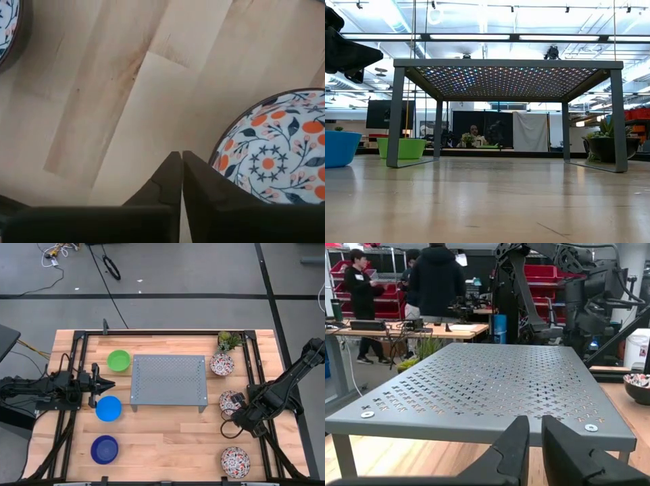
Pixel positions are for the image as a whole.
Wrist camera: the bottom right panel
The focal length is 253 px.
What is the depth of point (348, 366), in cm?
289.5
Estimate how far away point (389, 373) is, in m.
3.38
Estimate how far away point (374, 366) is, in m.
3.62
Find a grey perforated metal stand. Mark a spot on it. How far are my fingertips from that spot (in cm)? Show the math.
Where the fingertips would meet: pixel (537, 429), depth: about 11.0 cm
Grey perforated metal stand: pixel (488, 383), depth: about 27.0 cm
Ahead = object depth - fingertip depth = 27.0 - 11.0 = 16.0 cm
Right of the fingertips: about -3.7 cm
Down from the fingertips: about -2.1 cm
Distance = sqrt(ahead^2 + right^2 + down^2) = sqrt(16.0^2 + (-3.7)^2 + (-2.1)^2) = 16.6 cm
